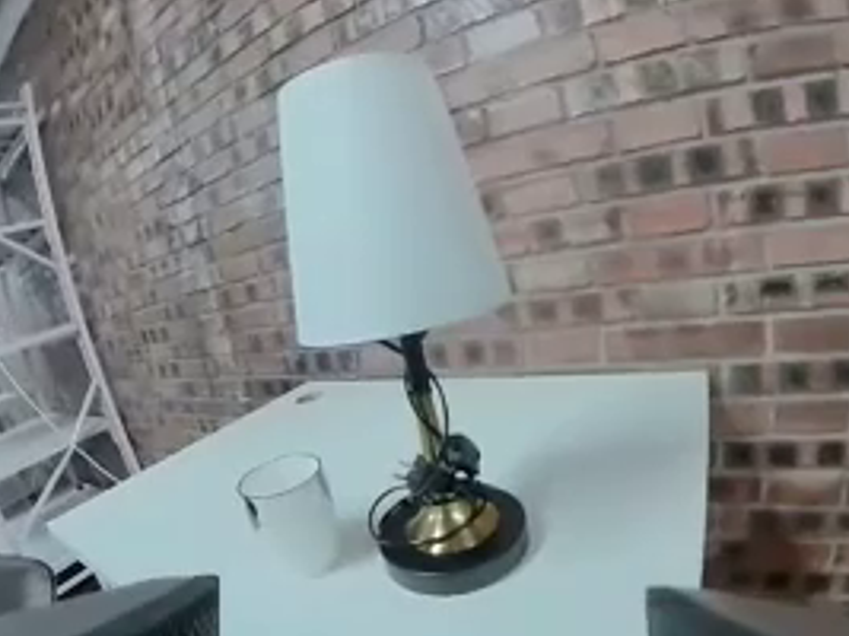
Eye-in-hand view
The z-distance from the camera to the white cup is 15 inches.
